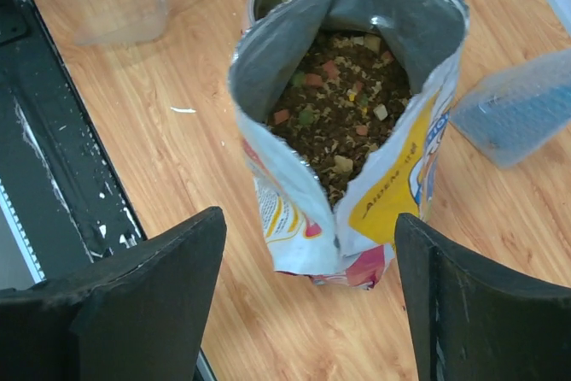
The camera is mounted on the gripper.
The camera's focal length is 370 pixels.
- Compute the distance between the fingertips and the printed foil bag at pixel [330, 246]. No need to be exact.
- The distance from the fingertips to the printed foil bag is 3 inches.
